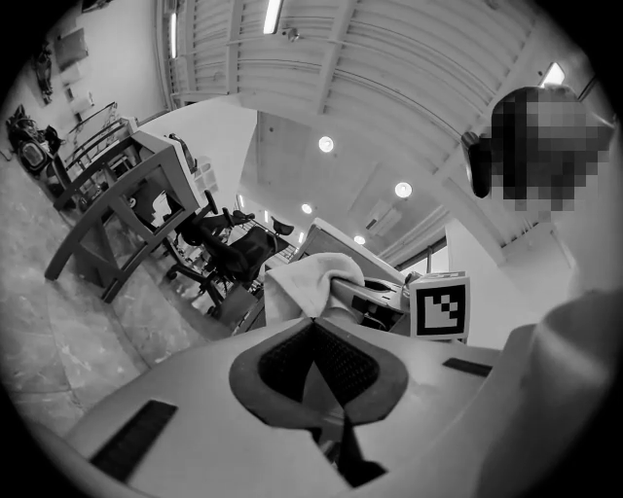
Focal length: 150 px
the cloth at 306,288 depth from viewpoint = 21 cm
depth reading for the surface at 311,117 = 179 cm
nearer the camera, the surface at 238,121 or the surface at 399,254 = The surface at 238,121
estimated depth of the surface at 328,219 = 742 cm
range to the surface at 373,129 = 165 cm
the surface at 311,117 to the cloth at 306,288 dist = 256 cm
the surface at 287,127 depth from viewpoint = 509 cm
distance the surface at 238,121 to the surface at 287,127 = 301 cm
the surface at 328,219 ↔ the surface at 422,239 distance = 441 cm
